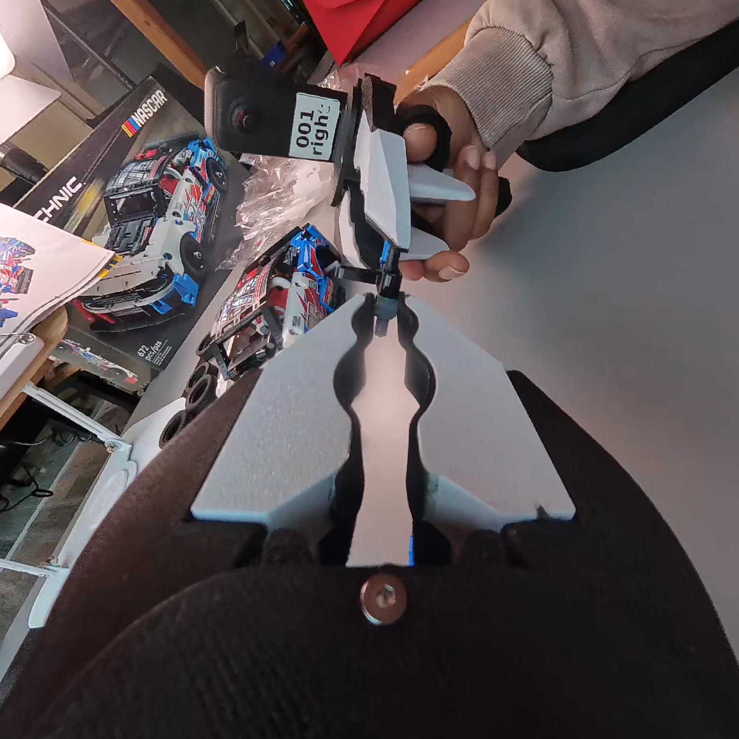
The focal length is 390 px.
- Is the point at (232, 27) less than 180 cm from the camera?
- No.
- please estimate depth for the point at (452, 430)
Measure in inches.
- 3.2 in.
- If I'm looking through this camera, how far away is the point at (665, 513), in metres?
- 0.140 m.
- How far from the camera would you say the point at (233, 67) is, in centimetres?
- 21.3 cm.
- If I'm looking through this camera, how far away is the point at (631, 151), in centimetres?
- 22.9 cm.
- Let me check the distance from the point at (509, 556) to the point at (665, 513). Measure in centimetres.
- 11.8 cm.
